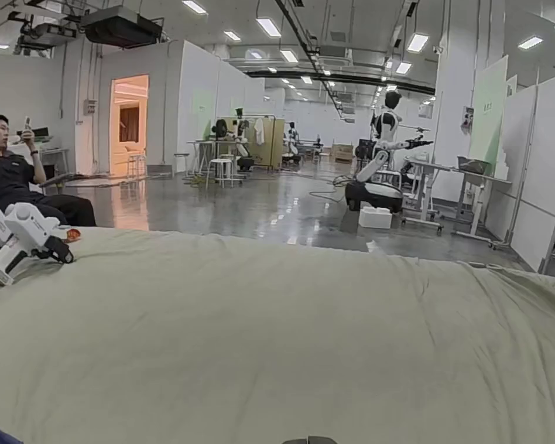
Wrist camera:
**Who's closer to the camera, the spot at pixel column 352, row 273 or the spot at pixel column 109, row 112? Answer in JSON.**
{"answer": "spot at pixel column 352, row 273"}

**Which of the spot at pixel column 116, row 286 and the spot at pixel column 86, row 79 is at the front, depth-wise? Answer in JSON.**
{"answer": "spot at pixel column 116, row 286"}

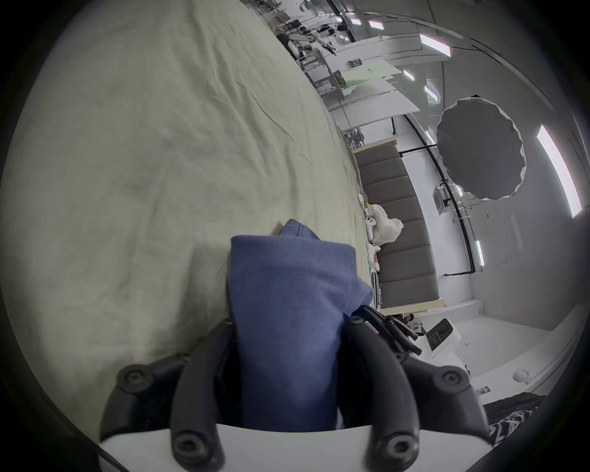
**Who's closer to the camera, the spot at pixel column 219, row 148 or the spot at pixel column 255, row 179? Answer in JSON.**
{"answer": "spot at pixel column 219, row 148"}

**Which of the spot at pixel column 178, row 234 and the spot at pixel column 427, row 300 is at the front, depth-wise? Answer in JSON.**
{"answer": "spot at pixel column 178, row 234"}

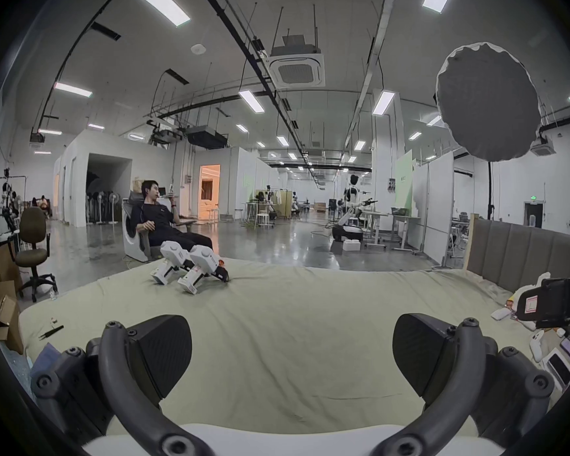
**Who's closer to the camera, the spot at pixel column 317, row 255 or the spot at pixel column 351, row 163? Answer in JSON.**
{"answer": "spot at pixel column 317, row 255"}

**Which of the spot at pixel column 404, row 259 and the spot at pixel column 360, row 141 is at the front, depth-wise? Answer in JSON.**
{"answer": "spot at pixel column 404, row 259"}

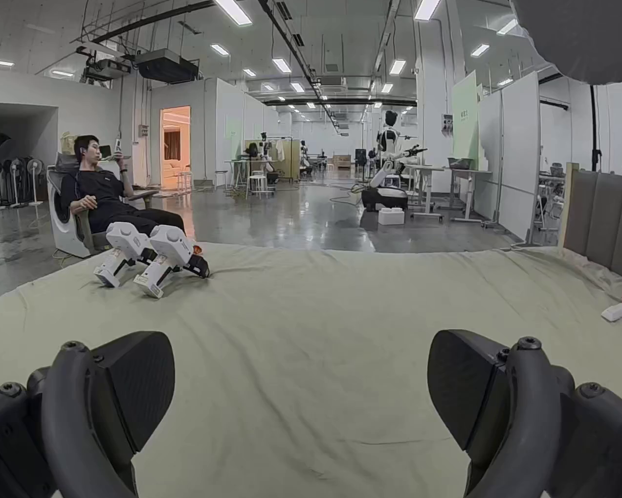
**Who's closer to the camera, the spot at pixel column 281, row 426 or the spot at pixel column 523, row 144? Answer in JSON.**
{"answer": "spot at pixel column 281, row 426"}

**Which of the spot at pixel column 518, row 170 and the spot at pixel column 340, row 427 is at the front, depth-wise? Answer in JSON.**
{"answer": "spot at pixel column 340, row 427"}

